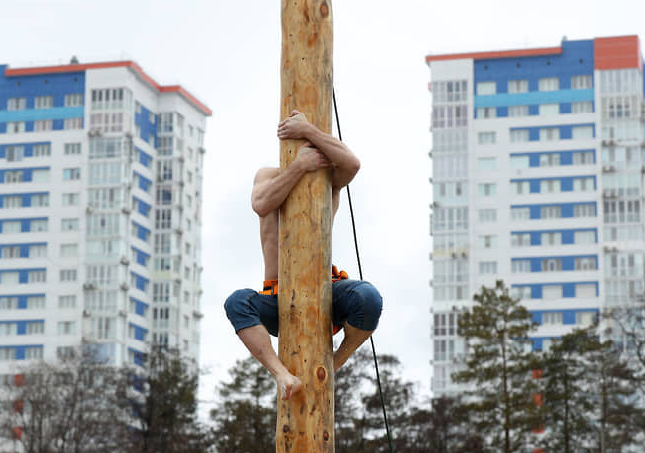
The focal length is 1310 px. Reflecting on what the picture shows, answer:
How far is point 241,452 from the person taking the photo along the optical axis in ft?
171

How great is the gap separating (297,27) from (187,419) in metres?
53.8

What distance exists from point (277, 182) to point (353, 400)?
4943 cm

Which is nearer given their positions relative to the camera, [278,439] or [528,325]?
[278,439]

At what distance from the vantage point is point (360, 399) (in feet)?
185

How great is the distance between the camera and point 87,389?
208 ft

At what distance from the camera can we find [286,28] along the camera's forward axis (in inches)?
273

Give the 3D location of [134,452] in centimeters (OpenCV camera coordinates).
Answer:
(-763, 917, 5303)

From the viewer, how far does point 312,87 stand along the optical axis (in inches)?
269

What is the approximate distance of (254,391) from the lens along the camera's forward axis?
5447cm

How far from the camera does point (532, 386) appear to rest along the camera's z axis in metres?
53.4

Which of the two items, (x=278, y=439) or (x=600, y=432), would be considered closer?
(x=278, y=439)

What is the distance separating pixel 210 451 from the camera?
2198 inches

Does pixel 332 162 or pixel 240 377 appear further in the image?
pixel 240 377

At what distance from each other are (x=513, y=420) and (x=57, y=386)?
23473 mm

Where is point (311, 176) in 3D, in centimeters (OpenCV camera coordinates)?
(-6, -26, 676)

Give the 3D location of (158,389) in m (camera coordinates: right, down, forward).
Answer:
(-7.52, 7.47, 59.84)

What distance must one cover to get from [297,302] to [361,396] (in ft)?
165

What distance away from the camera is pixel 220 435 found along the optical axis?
177 ft

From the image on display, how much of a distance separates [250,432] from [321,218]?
4655cm

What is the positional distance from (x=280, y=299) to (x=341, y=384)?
48.0m
